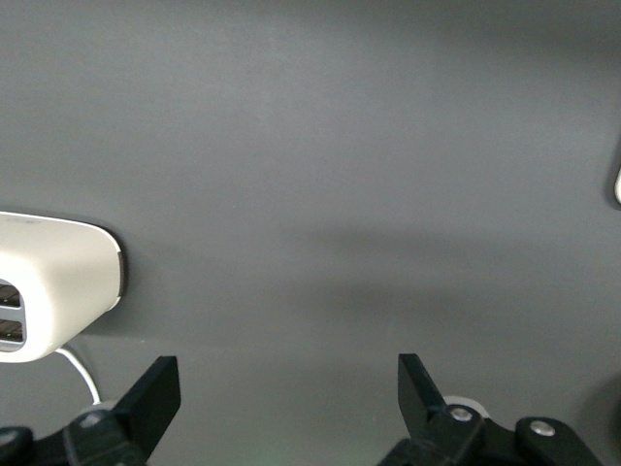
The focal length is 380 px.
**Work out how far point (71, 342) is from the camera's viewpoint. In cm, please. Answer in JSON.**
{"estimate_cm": 59}

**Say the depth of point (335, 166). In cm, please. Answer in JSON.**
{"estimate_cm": 51}

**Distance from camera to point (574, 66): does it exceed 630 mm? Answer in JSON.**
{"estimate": false}

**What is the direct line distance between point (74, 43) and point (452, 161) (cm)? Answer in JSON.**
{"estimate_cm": 52}

